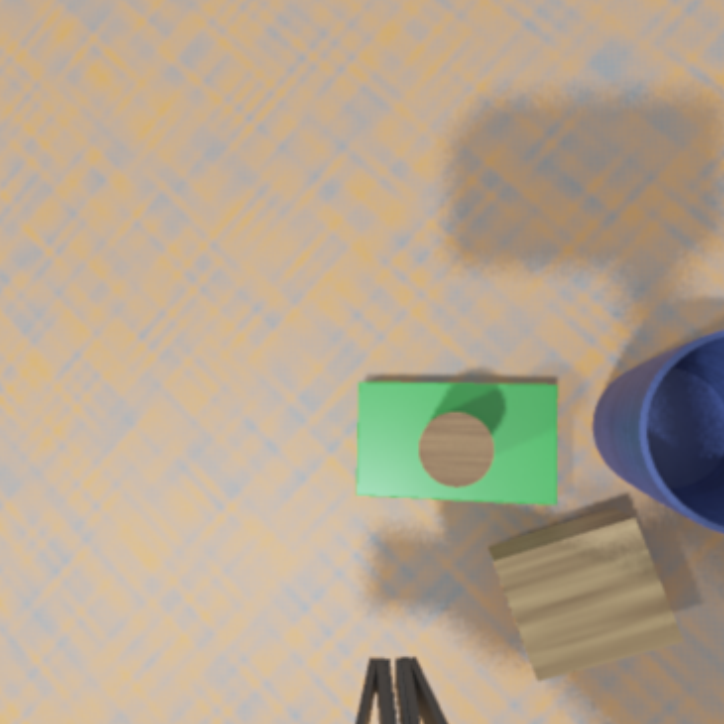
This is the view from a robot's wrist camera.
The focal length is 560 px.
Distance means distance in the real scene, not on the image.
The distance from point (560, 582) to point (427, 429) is 6.6 cm.
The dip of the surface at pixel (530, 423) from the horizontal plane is 0°.
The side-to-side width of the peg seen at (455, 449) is 1.8 cm.
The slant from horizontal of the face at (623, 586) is 0°.
